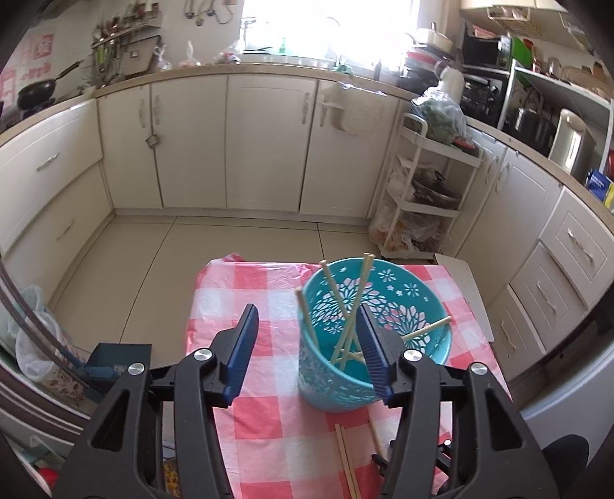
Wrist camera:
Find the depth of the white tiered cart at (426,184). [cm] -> 93.5 cm.
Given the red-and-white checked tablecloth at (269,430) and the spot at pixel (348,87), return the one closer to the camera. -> The red-and-white checked tablecloth at (269,430).
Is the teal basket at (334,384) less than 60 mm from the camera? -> No.
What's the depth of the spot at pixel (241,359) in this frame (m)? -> 0.084 m.
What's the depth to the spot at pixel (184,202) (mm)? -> 1093 mm.
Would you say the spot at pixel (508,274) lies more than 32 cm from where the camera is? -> Yes.
